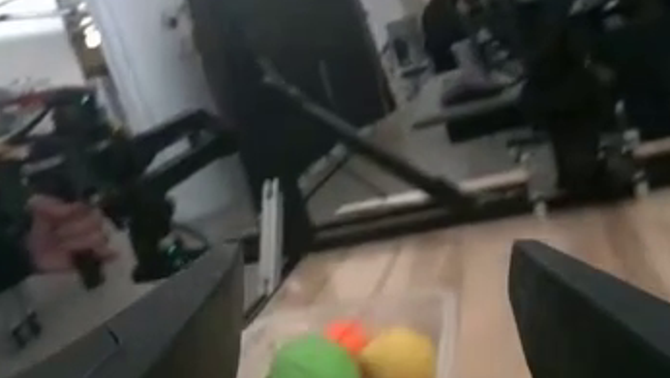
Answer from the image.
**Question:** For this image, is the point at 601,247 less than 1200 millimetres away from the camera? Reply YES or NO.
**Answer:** YES.

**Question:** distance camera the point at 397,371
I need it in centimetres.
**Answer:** 39.6 centimetres.

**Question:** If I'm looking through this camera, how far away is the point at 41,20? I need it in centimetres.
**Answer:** 466.4 centimetres.

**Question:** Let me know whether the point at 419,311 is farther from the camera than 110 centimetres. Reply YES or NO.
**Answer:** NO.

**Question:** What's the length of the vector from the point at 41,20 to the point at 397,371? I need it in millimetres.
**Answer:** 5040 millimetres.

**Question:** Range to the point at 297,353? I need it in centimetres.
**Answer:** 38.8 centimetres.

